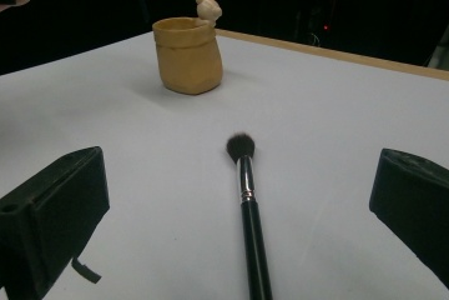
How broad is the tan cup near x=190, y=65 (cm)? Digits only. 7.6
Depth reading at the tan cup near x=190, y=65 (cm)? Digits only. 32.1
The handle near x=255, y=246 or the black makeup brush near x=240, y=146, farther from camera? black makeup brush
